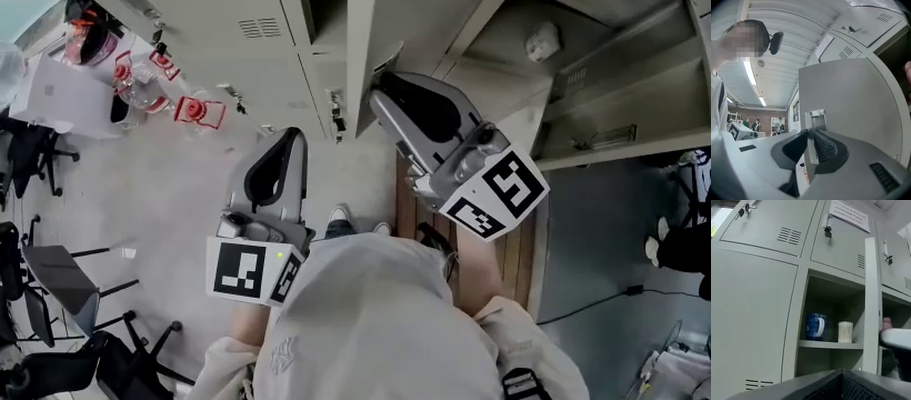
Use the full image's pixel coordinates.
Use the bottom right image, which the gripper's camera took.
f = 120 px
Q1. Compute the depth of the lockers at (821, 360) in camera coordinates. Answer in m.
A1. 0.640m.

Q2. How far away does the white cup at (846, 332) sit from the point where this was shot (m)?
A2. 0.399m.

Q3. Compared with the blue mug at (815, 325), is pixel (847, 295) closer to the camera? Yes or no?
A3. No.

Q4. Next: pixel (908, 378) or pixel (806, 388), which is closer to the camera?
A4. Pixel (806, 388).

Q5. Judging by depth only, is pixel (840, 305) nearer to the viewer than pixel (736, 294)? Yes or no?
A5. No.

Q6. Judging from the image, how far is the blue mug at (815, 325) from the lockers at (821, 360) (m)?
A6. 0.369m.

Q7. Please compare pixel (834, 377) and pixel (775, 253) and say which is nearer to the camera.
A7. Pixel (834, 377).

